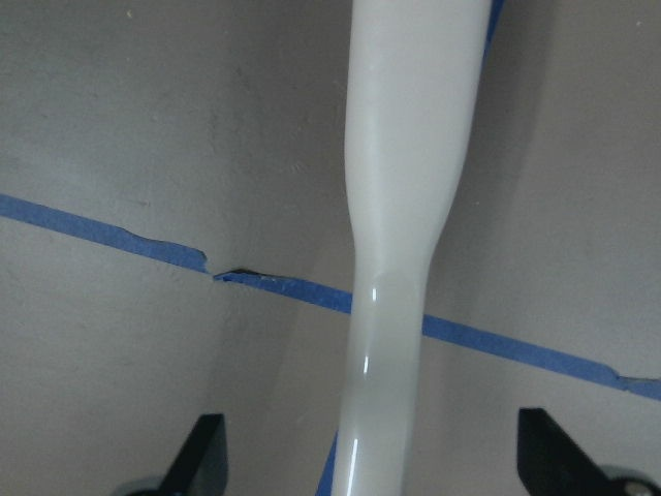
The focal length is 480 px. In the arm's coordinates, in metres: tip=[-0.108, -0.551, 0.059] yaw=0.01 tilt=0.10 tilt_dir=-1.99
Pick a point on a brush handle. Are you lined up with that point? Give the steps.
Brush handle: pixel (416, 51)
Spot straight below the gripper: (368, 422)
Error right in the picture ≈ 0.016 m
Error up in the picture ≈ 0.117 m
Picture right, in the arm's axes = (cos(yaw), sin(yaw)) = (cos(0.01), sin(0.01)) = (1.000, 0.010)
Picture up, in the arm's axes = (-sin(yaw), cos(yaw)) = (-0.010, 1.000)
Move = error right * picture right + error up * picture up = 0.016 * (1.000, 0.010) + 0.117 * (-0.010, 1.000) = (0.015, 0.117) m
New position = tip + move = (-0.108, -0.551) + (0.015, 0.117) = (-0.093, -0.434) m
Distance to move = sqrt(0.015^2 + 0.117^2) = 0.118 m
Lined up (within 0.02 m)? 0.118 >= 0.02, so no
